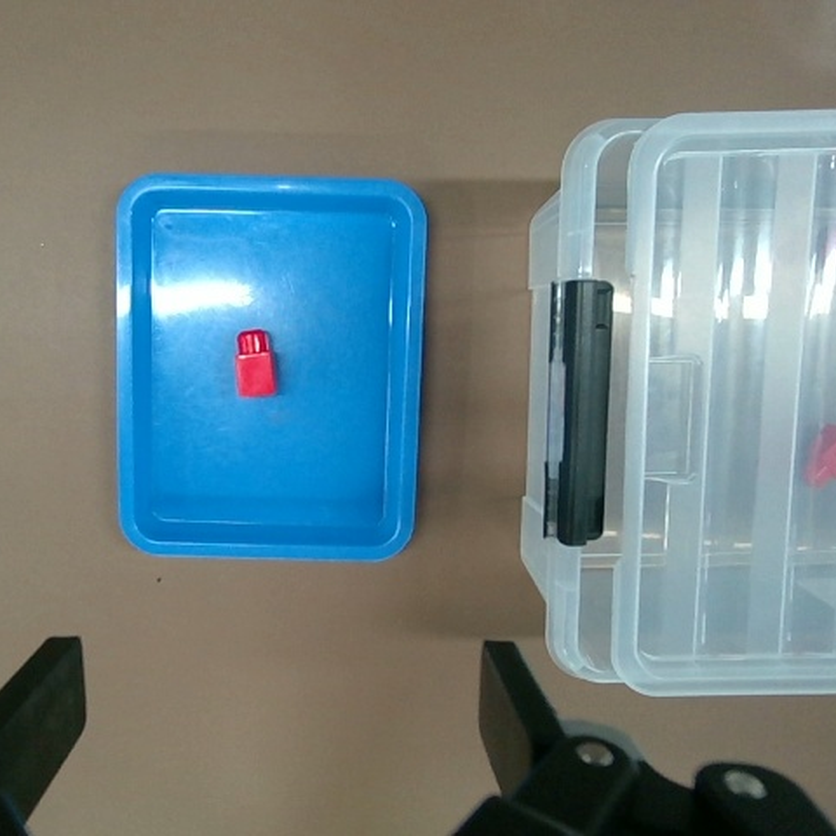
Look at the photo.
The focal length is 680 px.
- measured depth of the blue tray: 63cm
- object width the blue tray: 26cm
